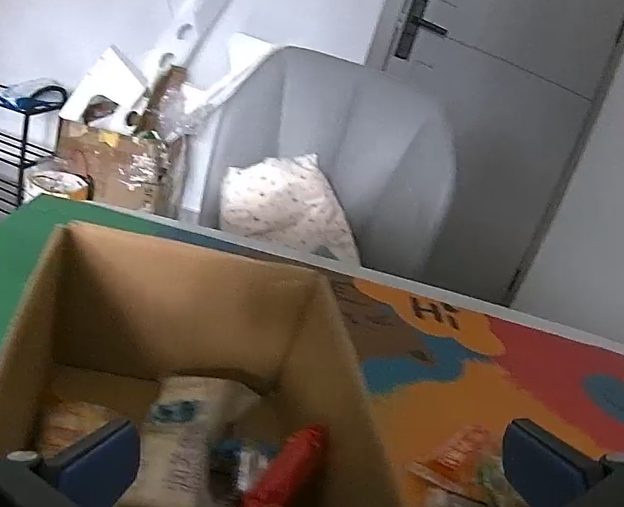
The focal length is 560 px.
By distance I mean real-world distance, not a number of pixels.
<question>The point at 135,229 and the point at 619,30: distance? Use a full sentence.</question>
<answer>Measured in 3D, the distance from the point at 135,229 to the point at 619,30 is 2.01 m.</answer>
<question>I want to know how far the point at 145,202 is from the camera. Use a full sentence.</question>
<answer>The estimated depth of the point at 145,202 from the camera is 1.84 m.</answer>
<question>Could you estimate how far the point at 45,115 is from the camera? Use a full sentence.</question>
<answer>The distance from the camera to the point at 45,115 is 1.84 m.</answer>
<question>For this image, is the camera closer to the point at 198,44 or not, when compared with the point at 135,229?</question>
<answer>no</answer>
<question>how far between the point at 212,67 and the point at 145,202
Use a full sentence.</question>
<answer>Going straight from the point at 212,67 to the point at 145,202 covers 0.55 m.</answer>
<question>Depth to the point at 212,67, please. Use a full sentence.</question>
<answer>In camera coordinates, the point at 212,67 has a depth of 1.94 m.</answer>
